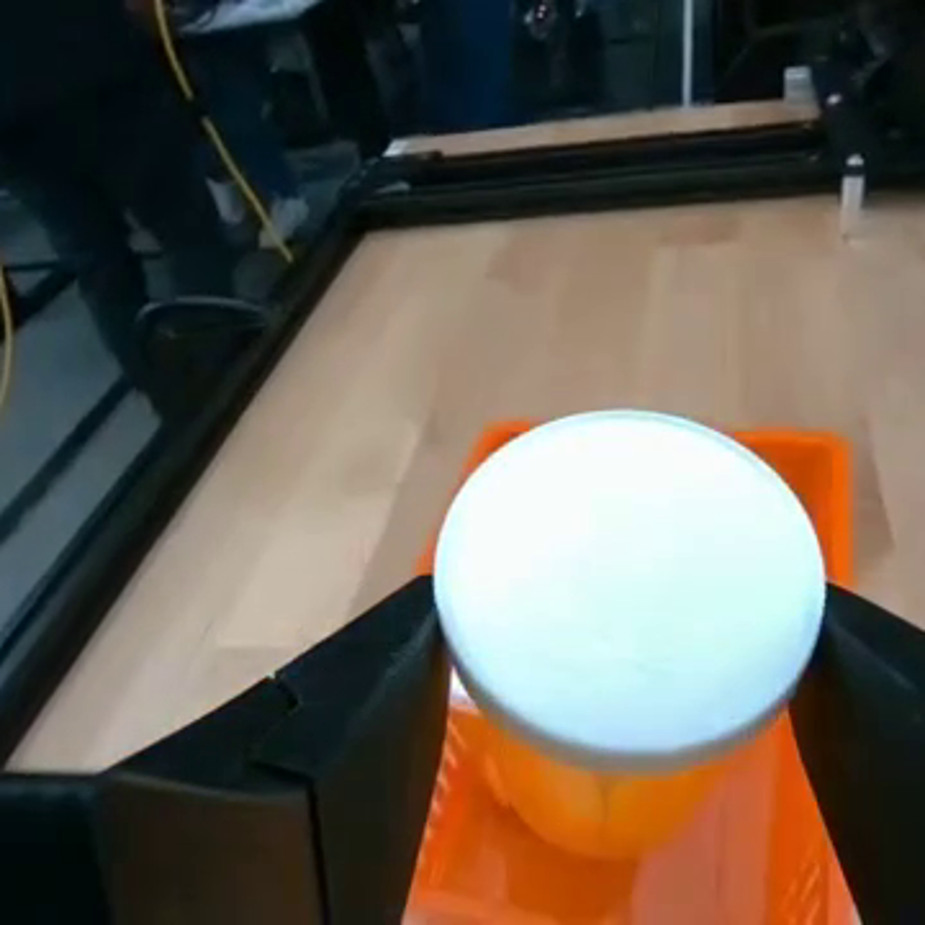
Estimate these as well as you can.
Q: With the gripper camera view in mind, would the white cap at [630, 553] be wider than 10 cm?
A: Nope.
Q: From the camera's viewpoint, does the white cap at [630, 553] sit closer or farther than the low-walled bright-orange plastic basket at [746, 869]?
A: closer
Q: When the low-walled bright-orange plastic basket at [746, 869] is moved to the white cap at [630, 553], is the motion up or down in the image?
A: up
Q: Horizontally speaking, does the white cap at [630, 553] need to move left or right to be in the middle of the image?
A: left
